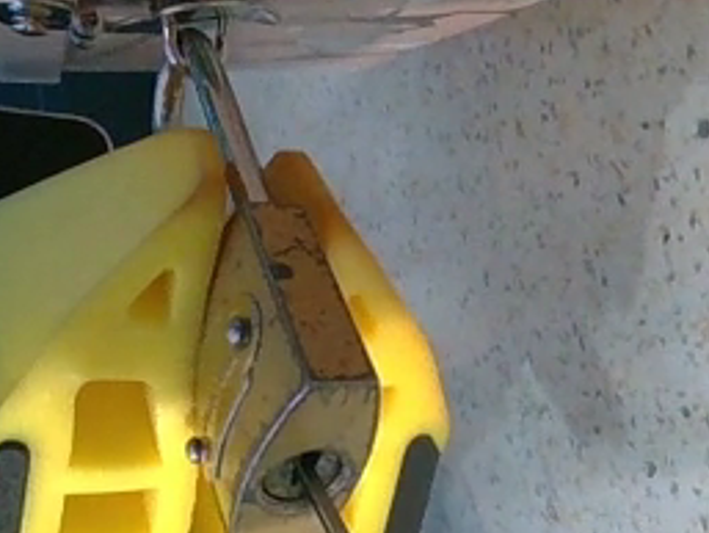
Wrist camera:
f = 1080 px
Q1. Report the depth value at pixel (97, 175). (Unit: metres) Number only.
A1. 0.124

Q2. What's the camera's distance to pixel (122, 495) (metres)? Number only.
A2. 0.124

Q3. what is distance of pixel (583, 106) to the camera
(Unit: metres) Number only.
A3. 0.206

